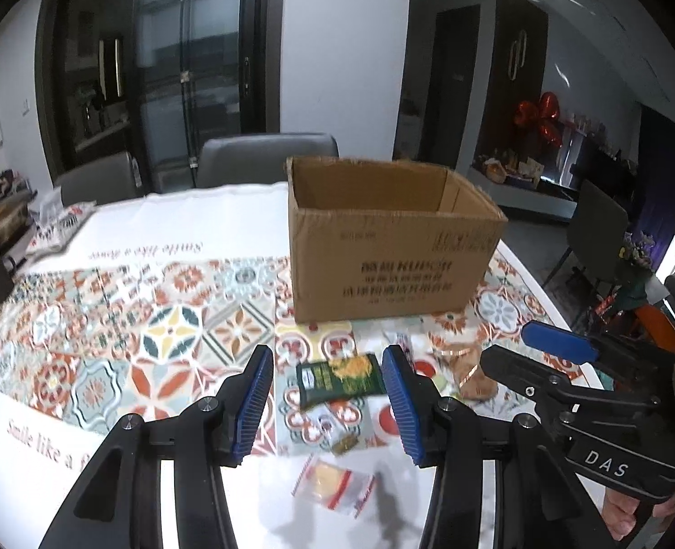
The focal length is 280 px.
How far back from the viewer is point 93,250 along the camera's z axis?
1.340 ft

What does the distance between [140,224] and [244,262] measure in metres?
0.309

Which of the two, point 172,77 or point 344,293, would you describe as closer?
point 344,293

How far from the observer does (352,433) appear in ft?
0.736

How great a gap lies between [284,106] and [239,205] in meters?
0.886

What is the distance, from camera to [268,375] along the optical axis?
10.8 cm

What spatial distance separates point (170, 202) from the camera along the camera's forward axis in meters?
0.562

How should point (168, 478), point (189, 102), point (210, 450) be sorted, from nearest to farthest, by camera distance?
point (210, 450)
point (168, 478)
point (189, 102)

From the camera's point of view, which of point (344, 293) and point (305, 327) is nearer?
point (344, 293)

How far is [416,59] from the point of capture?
8.892 ft

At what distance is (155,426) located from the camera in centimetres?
6.5

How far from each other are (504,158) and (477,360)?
262.8cm

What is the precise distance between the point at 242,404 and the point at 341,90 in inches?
55.07

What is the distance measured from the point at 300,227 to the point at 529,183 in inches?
103.20

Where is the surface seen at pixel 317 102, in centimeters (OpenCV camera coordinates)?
(-8.8, -82.6, 115.2)

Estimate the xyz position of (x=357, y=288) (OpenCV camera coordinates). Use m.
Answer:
(0.022, 0.015, 0.294)

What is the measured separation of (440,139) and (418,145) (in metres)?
0.540

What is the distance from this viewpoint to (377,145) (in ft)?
4.401

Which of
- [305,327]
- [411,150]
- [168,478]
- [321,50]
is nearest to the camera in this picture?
[168,478]

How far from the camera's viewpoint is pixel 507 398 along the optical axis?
0.258 m

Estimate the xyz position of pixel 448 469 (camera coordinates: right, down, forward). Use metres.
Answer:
(0.028, 0.047, 0.052)

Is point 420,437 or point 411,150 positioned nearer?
point 420,437

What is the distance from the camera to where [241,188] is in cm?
61.9
